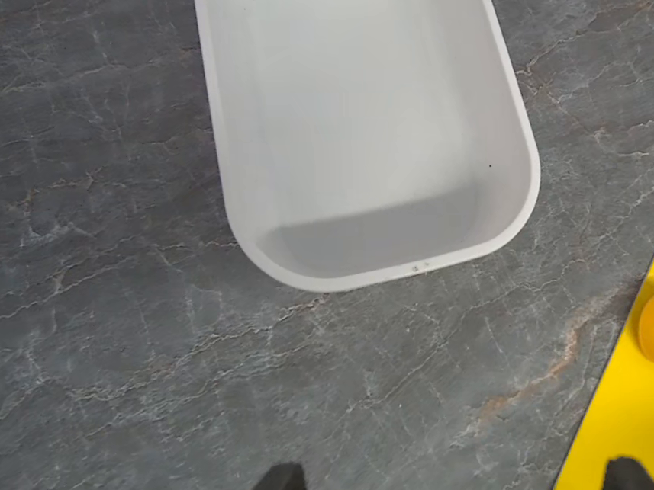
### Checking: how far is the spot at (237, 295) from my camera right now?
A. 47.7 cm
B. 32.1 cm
B

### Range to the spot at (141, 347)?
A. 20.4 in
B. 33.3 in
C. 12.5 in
C

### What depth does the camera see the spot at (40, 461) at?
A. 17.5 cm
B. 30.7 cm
B

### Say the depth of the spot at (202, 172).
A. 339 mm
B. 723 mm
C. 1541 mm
A

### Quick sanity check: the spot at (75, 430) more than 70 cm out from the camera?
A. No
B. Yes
A

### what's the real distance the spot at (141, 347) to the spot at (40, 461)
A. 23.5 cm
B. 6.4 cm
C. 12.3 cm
B

